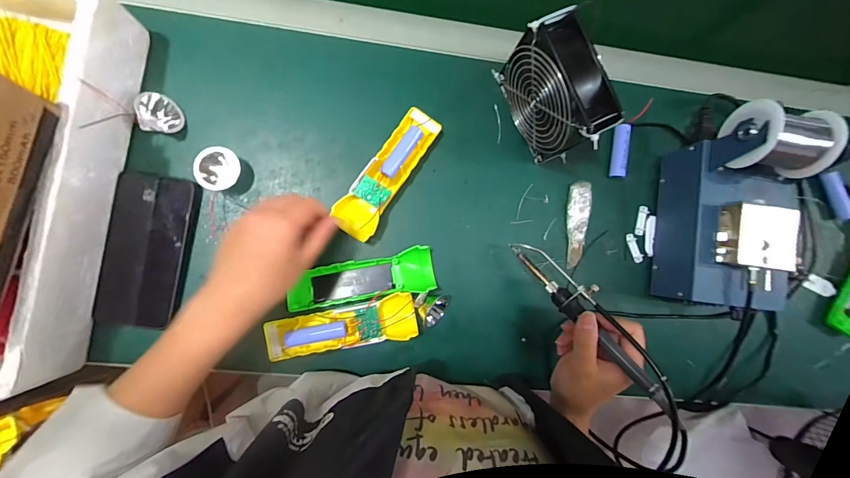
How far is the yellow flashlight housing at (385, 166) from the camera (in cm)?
41.2
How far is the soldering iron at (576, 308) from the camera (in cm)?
34.4
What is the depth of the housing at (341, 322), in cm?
40.2
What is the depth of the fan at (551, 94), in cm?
39.4
